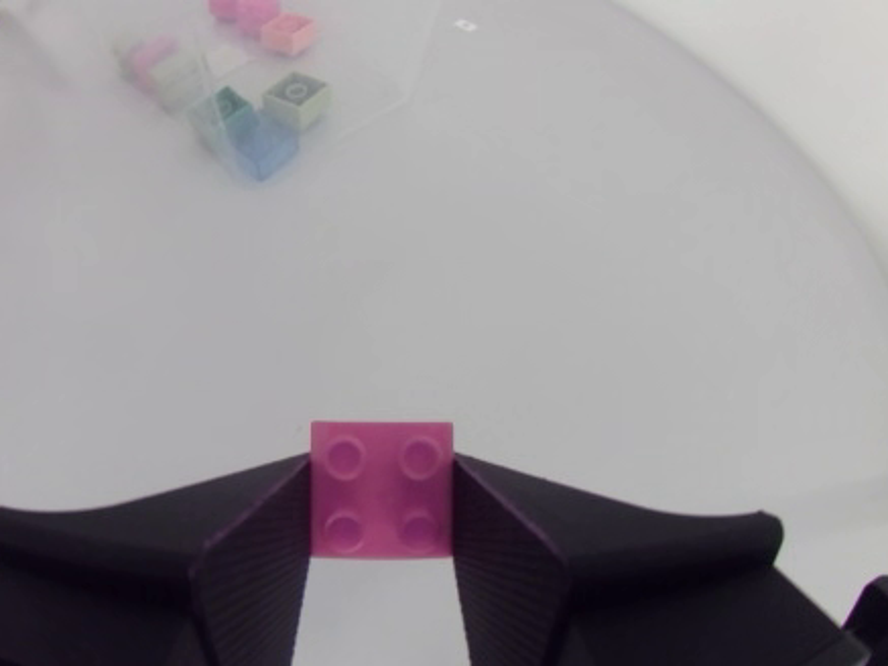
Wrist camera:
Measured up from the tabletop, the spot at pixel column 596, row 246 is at 0.0 cm.
